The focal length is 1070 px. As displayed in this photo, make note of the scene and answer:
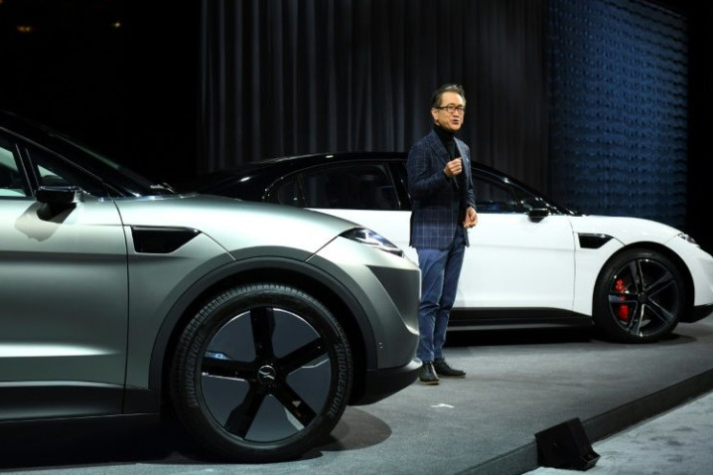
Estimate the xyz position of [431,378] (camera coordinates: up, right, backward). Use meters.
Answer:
(-0.82, 0.44, -6.26)

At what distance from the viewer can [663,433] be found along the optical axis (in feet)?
17.8

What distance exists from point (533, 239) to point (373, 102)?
16.3 feet

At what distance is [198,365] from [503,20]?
35.4ft

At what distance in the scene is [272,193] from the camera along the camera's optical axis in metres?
6.96

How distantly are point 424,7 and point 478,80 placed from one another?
132 centimetres

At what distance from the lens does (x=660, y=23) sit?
1778 centimetres

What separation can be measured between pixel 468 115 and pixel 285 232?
31.1 feet

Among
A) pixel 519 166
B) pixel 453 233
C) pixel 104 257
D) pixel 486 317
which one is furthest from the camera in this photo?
pixel 519 166

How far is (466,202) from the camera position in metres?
6.28

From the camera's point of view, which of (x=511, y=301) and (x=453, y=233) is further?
(x=511, y=301)

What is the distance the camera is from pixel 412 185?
6.21 m

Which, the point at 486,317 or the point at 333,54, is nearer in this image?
the point at 486,317

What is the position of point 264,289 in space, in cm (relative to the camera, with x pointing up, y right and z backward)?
(-21, -37, -427)

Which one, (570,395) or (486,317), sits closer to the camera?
(570,395)

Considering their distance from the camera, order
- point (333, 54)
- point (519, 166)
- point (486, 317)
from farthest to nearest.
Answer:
point (519, 166) → point (333, 54) → point (486, 317)

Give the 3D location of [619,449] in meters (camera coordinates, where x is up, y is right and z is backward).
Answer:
(-1.01, 1.25, -5.08)

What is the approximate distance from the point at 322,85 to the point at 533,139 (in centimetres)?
420

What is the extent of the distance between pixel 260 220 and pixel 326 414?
83cm

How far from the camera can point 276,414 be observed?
4314mm

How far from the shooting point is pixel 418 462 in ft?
14.4

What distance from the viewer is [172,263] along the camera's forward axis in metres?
4.13

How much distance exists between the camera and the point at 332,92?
11640 millimetres
